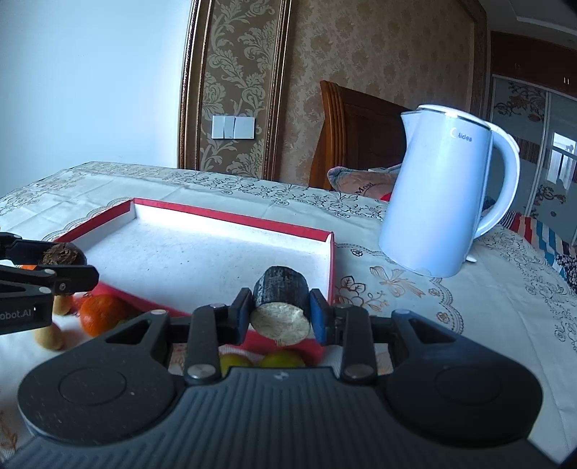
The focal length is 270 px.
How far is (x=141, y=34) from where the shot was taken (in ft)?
2.267

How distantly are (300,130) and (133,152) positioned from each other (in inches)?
29.00

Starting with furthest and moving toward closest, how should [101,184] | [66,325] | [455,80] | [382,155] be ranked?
[455,80] > [382,155] > [101,184] > [66,325]

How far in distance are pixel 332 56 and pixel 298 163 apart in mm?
574

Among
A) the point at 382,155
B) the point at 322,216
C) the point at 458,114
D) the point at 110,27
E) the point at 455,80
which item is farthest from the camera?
the point at 455,80

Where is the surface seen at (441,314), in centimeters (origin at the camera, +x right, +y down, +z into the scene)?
(18.4, 9.8, 25.6)

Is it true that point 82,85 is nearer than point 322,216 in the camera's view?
No

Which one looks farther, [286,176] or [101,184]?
[286,176]

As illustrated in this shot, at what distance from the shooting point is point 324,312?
0.331 ft

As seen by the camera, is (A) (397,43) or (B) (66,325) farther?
(A) (397,43)

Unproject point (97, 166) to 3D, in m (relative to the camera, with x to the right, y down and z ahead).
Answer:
(-0.562, -0.189, 0.678)

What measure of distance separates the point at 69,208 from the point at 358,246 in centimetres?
52.4

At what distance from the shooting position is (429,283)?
315 mm

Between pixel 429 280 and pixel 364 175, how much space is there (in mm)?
860

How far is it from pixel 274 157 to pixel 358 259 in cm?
85.6

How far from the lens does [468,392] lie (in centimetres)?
4.0

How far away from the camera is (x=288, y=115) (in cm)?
112.3

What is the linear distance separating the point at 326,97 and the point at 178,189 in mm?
887

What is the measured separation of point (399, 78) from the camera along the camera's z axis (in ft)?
4.516

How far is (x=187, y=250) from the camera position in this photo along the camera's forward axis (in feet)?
1.077

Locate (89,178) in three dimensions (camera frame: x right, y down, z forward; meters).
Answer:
(-0.497, -0.130, 0.568)

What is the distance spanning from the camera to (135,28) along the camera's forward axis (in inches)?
26.36

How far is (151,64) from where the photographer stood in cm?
76.0
